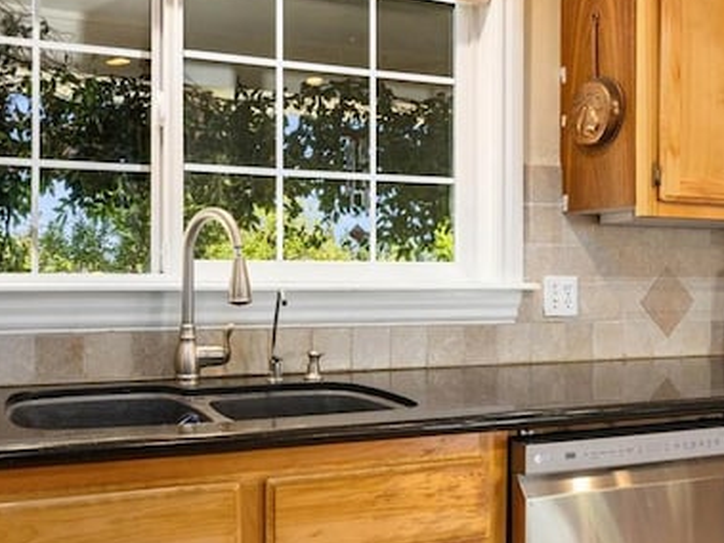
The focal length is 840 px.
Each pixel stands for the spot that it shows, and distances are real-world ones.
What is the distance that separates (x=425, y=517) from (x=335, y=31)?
1.34 metres

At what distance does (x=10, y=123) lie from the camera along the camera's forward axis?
6.16 feet

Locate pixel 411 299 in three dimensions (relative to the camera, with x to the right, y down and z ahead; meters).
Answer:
(0.13, 0.07, 2.20)

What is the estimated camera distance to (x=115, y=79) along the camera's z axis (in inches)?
78.4

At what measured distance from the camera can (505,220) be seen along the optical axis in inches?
92.7

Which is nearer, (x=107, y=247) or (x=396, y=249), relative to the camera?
(x=107, y=247)

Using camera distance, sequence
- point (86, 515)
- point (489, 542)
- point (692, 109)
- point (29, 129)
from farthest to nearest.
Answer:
1. point (692, 109)
2. point (29, 129)
3. point (489, 542)
4. point (86, 515)

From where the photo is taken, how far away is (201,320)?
6.51ft

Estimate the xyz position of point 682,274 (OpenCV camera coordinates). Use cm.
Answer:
(97, 1, 266)

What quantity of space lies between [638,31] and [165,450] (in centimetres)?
163

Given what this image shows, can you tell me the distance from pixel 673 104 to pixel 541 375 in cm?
78

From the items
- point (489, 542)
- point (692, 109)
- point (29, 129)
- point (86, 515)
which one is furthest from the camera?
point (692, 109)

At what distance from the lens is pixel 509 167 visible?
2.36m

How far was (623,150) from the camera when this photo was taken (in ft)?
7.37

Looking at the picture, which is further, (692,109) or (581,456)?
(692,109)

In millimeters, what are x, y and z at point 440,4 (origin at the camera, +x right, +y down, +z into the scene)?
(218, -755, 2418)

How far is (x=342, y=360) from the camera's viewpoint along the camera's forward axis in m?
2.15

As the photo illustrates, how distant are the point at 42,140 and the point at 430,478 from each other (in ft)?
3.84

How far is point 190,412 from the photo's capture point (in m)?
1.73

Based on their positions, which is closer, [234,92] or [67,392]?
[67,392]

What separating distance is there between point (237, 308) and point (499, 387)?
2.12 feet

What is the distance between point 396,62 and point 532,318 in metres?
0.81

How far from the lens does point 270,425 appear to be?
55.3 inches
